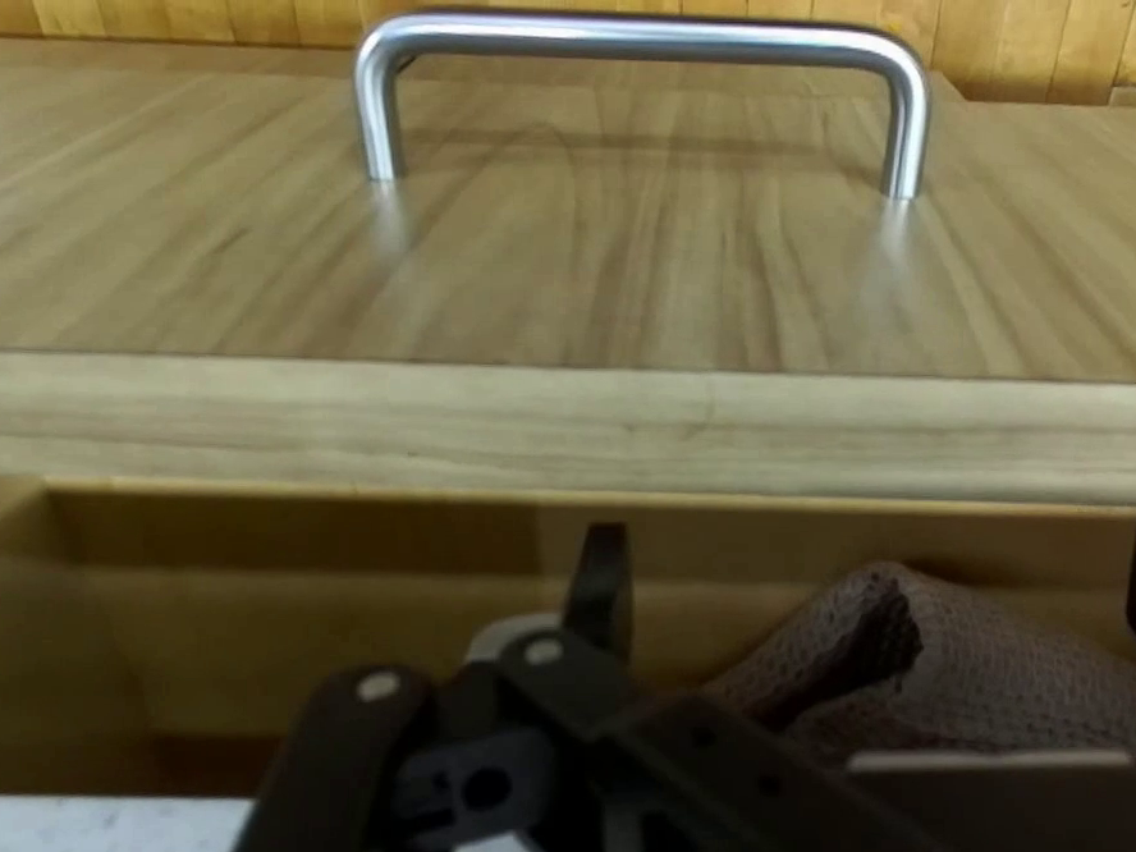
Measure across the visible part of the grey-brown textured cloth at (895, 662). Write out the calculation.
True span ≈ 12.2 cm
Edge pixels: (739, 663), (1126, 662)
Apparent span = √((1126 - 739)² + (663 - 662)²) = 387 px
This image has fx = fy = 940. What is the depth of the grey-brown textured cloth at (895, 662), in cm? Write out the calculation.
Depth = focal length × true span / apparent span = 940 × 12.2 / 387 = 29.6 cm
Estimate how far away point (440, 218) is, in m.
0.16
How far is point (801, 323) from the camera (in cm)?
13.7
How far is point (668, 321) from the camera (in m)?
0.14
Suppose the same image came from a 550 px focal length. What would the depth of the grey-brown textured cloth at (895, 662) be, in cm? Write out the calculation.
Depth = focal length × true span / apparent span = 550 × 12.2 / 387 = 17.3 cm
